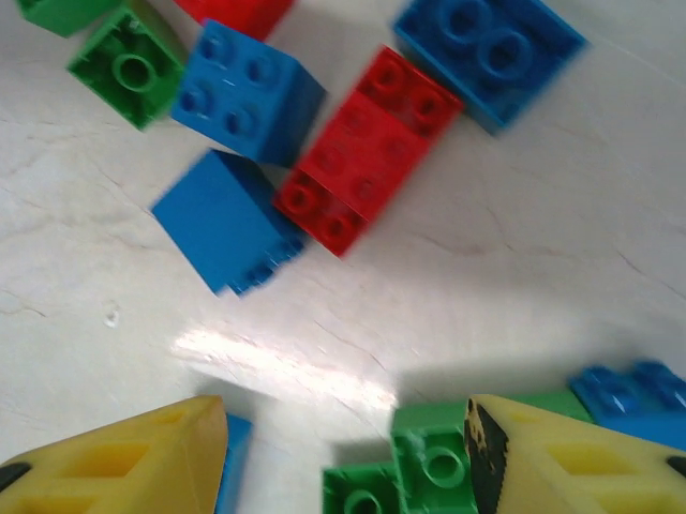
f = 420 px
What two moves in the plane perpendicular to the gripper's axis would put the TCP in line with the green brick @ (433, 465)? Right by 3.1 cm, down by 5.5 cm.
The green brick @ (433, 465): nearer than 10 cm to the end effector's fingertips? Yes.
